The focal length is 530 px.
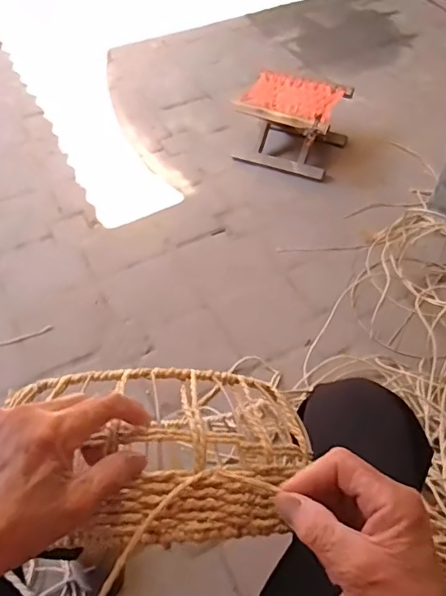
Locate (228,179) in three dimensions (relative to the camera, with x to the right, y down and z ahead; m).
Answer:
(0.015, -0.346, 1.541)

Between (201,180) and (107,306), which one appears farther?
(201,180)

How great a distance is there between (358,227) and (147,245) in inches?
21.96

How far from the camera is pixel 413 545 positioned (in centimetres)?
29.2

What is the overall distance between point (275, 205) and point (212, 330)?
46.1cm

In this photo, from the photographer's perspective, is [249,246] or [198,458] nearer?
[198,458]

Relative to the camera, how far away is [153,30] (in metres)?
2.392

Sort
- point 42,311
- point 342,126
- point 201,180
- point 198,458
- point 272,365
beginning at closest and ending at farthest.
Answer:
point 198,458 → point 272,365 → point 42,311 → point 201,180 → point 342,126

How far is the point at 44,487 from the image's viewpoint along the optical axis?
308 mm

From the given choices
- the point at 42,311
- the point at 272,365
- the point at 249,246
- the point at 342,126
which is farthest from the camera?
the point at 342,126

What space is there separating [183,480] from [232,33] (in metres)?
2.136

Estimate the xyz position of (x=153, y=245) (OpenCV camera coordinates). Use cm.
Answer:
(-17.9, -13.7, 138.9)

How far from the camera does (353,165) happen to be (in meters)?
1.557

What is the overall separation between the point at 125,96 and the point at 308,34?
85.5cm

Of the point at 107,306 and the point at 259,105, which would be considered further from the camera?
the point at 259,105

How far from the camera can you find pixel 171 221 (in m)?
1.445

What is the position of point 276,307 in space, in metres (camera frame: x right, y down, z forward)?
(0.125, 0.021, 1.240)

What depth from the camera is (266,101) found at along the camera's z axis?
1.471 m

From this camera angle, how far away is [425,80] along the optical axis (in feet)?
6.179

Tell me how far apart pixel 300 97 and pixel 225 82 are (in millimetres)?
538

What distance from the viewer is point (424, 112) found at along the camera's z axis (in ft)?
5.661

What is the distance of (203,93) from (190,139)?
31.5 cm

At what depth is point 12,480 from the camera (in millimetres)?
304
